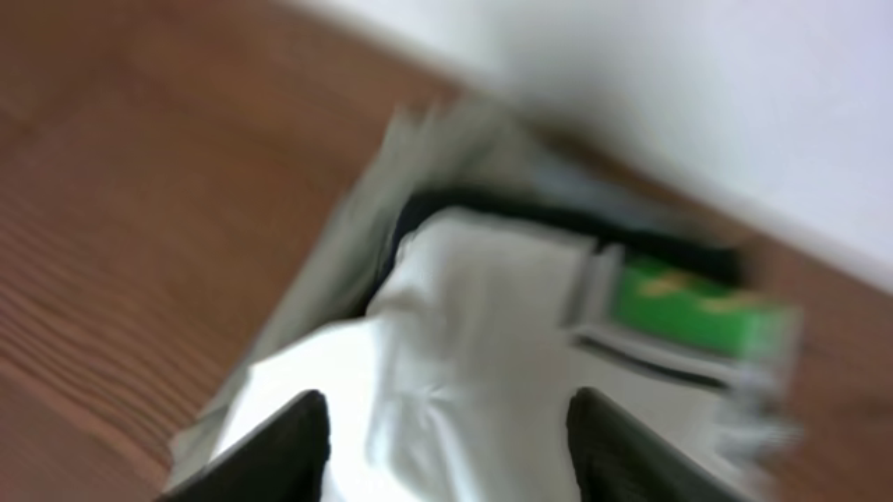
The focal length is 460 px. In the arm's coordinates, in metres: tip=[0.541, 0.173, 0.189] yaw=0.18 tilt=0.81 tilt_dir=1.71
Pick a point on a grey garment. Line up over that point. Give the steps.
Grey garment: pixel (461, 147)
Spot straight below the gripper: (438, 415)
Gap right in the image ≈ 0.012 m
Gap up in the image ≈ 0.156 m
Image right, in the arm's axes = (cos(yaw), sin(yaw)) = (cos(0.18), sin(0.18)) = (0.984, 0.179)
Image up, in the arm's axes = (-sin(yaw), cos(yaw)) = (-0.179, 0.984)
Move = gap right × image right + gap up × image up = 0.012 × (0.984, 0.179) + 0.156 × (-0.179, 0.984) = (-0.016, 0.156) m
Goal = tip + move = (0.541, 0.173) + (-0.016, 0.156) = (0.525, 0.329) m
Distance to move = √((-0.016)² + 0.156²) = 0.157 m
Lined up before moving (within 0.02 m)? 0.157 ≥ 0.02, so no
